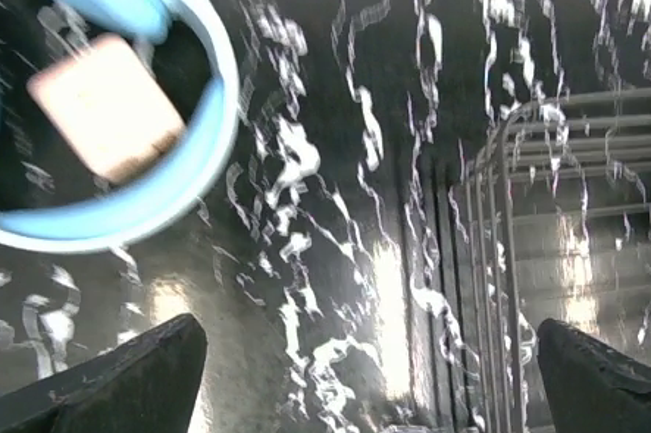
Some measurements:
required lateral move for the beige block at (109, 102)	Left
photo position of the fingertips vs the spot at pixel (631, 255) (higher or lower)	Lower
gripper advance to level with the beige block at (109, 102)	179mm
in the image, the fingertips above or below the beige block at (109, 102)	Below
